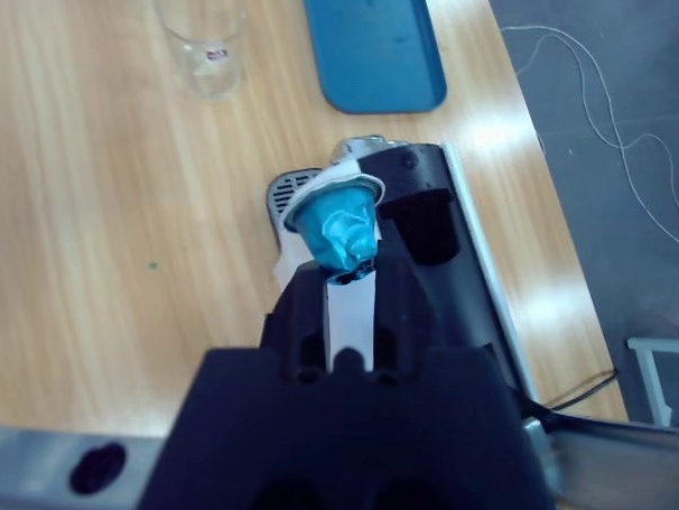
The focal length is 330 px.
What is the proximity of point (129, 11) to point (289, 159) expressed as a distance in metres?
0.223

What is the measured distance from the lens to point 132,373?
0.298 m

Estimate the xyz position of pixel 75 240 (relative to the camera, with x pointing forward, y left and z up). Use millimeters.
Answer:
(307, 238, 13)

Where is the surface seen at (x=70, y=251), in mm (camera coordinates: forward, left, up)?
(304, 242, 3)

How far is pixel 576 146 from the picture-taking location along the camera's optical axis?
1552mm

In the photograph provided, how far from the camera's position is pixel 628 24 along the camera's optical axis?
73.47 inches

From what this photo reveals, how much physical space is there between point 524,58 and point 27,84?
1.863 meters

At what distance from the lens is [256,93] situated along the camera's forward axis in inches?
14.98

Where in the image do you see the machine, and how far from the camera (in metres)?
(426,219), 0.167 metres

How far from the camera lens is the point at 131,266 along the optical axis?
1.035 ft

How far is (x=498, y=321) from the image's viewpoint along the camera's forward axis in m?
0.160

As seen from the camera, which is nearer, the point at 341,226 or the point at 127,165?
the point at 341,226

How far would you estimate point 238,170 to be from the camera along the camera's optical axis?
359 mm

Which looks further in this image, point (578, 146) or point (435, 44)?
point (578, 146)

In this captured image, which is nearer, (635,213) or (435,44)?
(435,44)

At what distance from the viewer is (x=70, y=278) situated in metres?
0.300

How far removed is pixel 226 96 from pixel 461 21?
13.74 inches

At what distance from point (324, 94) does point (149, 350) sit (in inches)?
12.92
